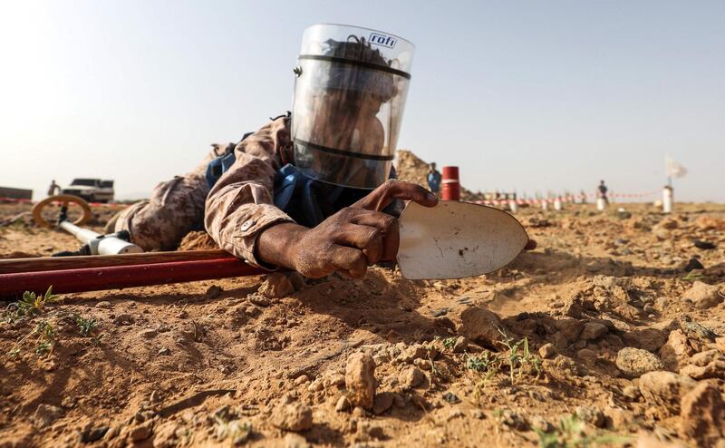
Can you tell how far the camouflage sleeve is from the camera? Round it. 104 centimeters
Find the distance between the surface at (333, 46) and the white plastic pipe seen at (101, 242). Round it. 81 centimeters
Is the small rock seen at (361, 380) further away from the camera than the white plastic pipe seen at (101, 242)? Write 1 for yes and 0 for no. 0
How far off is the small rock seen at (361, 380) from the protective face shield seen at (349, 104)? Round it. 71 centimeters
quick q: the surface at (333, 46) farther from cam than the surface at (431, 228)? Write 1 for yes and 0 for no. 1
Work out how far the surface at (188, 186) is from the camera's viewpoint. Round it. 156 centimeters
Can you tell how far the protective face shield is from the camera? Round it. 115 centimeters
